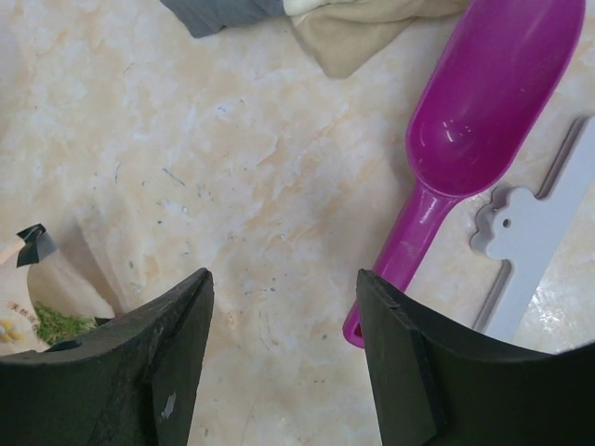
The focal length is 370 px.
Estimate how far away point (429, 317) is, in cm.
9.4
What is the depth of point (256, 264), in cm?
27.3
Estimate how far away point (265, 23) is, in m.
0.263
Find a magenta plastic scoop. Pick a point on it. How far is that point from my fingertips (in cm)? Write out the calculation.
Where the fingertips would meet: pixel (288, 275), depth: about 14.9 cm
Magenta plastic scoop: pixel (505, 59), depth: about 18.5 cm
Ahead = object depth - fingertip depth = 18.5 - 14.9 = 3.6 cm
Right of the fingertips: about 11.0 cm
Down from the fingertips: about -10.5 cm
Total distance = sqrt(ahead^2 + right^2 + down^2) = sqrt(3.6^2 + 11.0^2 + (-10.5)^2) = 15.6 cm
